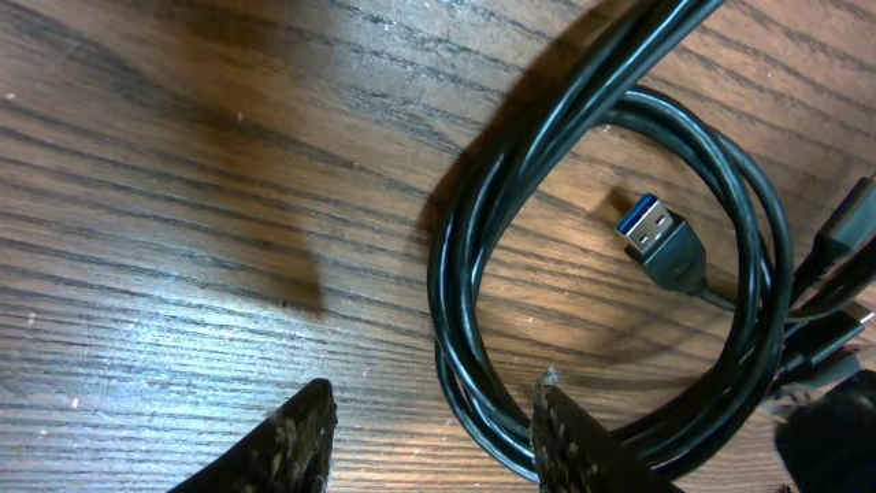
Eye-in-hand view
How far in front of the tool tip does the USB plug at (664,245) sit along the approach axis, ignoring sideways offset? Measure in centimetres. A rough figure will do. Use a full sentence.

Moving straight along its axis, the tool tip reaches the level of the USB plug at (664,245) after 3 centimetres.

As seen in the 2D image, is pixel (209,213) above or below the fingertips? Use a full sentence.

Pixel (209,213) appears above the fingertips in the 2D image.

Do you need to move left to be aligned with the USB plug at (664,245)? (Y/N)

N

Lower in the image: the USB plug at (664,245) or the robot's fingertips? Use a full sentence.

In the image, the robot's fingertips appear lower than the USB plug at (664,245).

